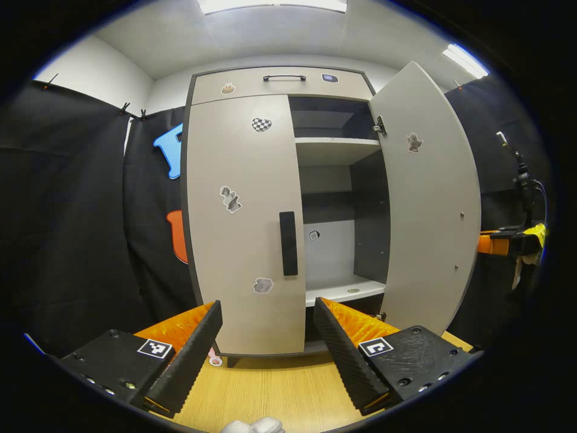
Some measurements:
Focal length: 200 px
From the camera's point of view, is the point at <136, 187> or the shoe cabinet @ <277, 81> farther away?

the point at <136, 187>

Need to know how much deeper the point at <152, 91> is than the point at <142, 324>. In cm, please.

33.1 centimeters

Tell me how far into the scene the shelves @ <334, 143> sits, measured from the camera. In cm, please.

43.5 centimeters

Find the depth of the point at <123, 190>. In cm, please.

72.2 centimeters

Not the pixel distance, the real one: how far is the shoe cabinet @ <277, 81> from the shelves @ <334, 143>, in cm?

26.0 centimeters

At what distance from the camera does the point at <353, 192> appear, in cm?

70.2 centimeters

Would the point at <380, 91> be farther from the viewpoint than the point at <343, 346>?

yes

Distance from the point at <123, 190> to the point at <152, 91>, in cm?

110.2 centimeters

